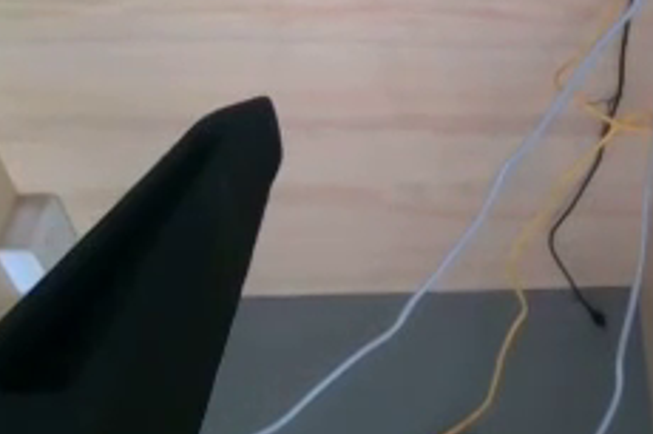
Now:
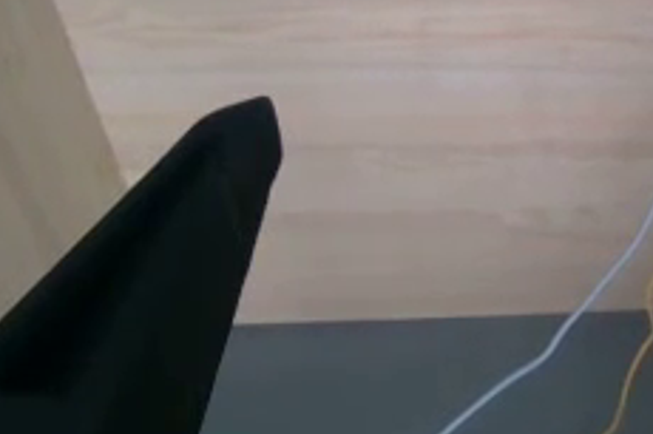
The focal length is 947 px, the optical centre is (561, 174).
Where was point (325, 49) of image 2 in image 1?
[174, 21]
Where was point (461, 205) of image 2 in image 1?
[334, 180]
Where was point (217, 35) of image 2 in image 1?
[66, 5]
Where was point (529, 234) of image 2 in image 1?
[406, 209]
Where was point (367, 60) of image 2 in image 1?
[218, 32]
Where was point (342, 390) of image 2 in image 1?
[224, 361]
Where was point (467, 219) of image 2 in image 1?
[342, 194]
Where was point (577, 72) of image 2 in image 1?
[429, 46]
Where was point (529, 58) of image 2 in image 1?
[379, 31]
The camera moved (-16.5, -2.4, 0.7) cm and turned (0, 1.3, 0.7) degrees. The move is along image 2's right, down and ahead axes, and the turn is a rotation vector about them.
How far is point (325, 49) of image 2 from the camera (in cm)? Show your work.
Same point in image 1: (174, 21)
Lens distortion: small
With the camera's turn undone = (174, 21) rotated by (0, -1.3, -0.7) degrees = (147, 24)
Parallax in x = 147 − 325 = -178 px
Pixels from centre = 147 − 561 = -414 px
Depth = (focal length × move right − pixels from centre × move ahead) ÷ parallax = (947 × (-16.5) − (-414) × 0.7) ÷ (-178) = (-15625.5 − (-289.8)) ÷ (-178) = -15335.7 ÷ (-178) = 86.2 cm
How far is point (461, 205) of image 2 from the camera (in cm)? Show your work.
Same point in image 1: (334, 180)
Lens distortion: small
With the camera's turn undone = (334, 180) rotated by (0, -1.3, -0.7) degrees = (311, 183)
Parallax in x = 311 − 461 = -150 px
Pixels from centre = 311 − 561 = -250 px
Depth = (focal length × move right − pixels from centre × move ahead) ÷ parallax = (947 × (-16.5) − (-250) × 0.7) ÷ (-150) = (-15625.5 − (-175)) ÷ (-150) = -15450.5 ÷ (-150) = 103.0 cm
